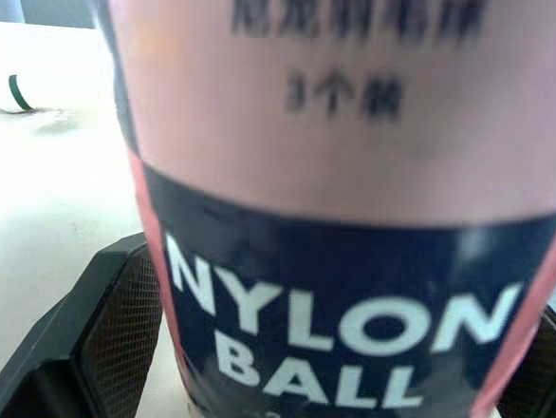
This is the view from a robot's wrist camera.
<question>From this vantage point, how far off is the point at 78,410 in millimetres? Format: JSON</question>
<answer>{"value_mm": 57}</answer>
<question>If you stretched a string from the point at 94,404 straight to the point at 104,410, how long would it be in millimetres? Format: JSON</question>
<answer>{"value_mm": 3}</answer>
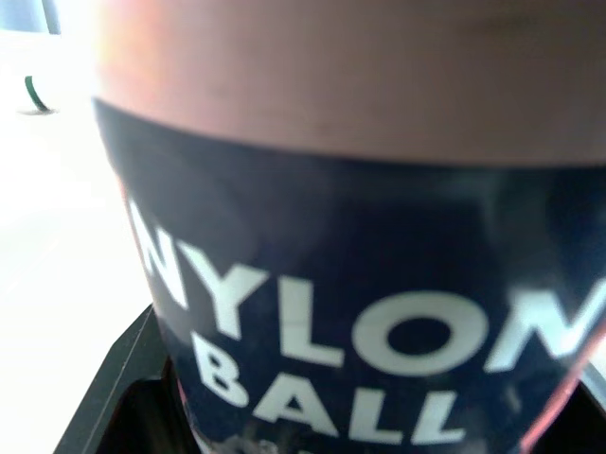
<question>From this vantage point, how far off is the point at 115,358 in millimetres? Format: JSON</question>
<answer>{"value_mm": 63}</answer>
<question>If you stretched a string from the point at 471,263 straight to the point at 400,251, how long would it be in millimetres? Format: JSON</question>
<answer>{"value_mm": 9}</answer>
